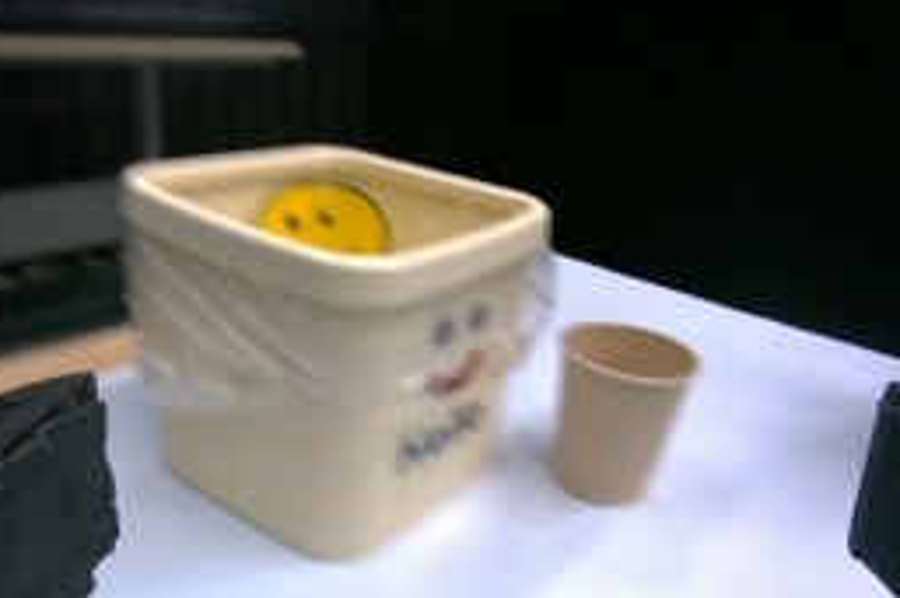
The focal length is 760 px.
Measured horizontally, which side edge of the photo is a longer distance from the cup: right or left?
=> left
Would the gripper need to open less wide for the bin at [330, 354] than for the cup?
=> no
Which side of the cup do I nudge, right or left, so it ends up farther from the middle of the image?
=> left
Suppose the bin at [330, 354] and the cup traded containers that were each made to measure. Which would end up not fitting, the cup or the bin at [330, 354]?
=> the bin
